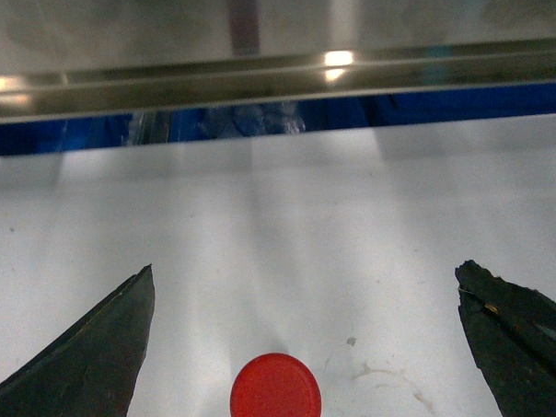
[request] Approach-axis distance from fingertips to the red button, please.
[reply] 2.2 centimeters
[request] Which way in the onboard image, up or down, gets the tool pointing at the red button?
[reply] down
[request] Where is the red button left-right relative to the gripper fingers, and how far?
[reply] 0.6 centimeters left
